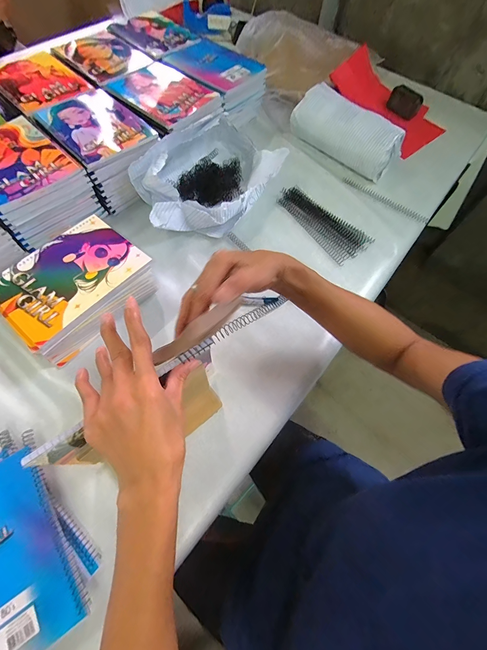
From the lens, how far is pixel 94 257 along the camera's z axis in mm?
432

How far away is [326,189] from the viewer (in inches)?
24.50

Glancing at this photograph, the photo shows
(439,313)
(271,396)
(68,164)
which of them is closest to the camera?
(271,396)

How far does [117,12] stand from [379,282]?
52.34 inches

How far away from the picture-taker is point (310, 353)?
46.7 centimetres

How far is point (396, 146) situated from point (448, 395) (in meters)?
0.586

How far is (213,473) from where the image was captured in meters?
0.366

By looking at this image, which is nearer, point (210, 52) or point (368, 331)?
point (368, 331)

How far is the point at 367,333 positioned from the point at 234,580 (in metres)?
0.471

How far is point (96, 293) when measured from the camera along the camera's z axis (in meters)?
0.400

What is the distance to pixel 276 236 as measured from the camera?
1.882ft

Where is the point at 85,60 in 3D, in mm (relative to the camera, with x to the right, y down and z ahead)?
(-364, -611, 636)

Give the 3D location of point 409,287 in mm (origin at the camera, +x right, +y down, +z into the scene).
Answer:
(855, -191, 1421)

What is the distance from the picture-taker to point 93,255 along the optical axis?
435 mm

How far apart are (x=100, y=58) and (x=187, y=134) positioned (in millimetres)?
356

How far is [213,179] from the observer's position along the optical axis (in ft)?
2.035

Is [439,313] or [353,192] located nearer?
[353,192]

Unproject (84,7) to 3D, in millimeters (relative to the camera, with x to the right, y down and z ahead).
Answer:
(-612, -1221, 1059)

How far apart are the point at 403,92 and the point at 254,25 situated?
0.442 metres

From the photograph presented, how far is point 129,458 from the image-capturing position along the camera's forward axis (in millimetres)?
221

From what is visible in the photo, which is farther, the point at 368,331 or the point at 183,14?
the point at 183,14

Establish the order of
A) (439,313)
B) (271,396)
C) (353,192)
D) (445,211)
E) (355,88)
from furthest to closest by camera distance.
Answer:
(439,313), (445,211), (355,88), (353,192), (271,396)

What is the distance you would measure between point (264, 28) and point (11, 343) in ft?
3.138
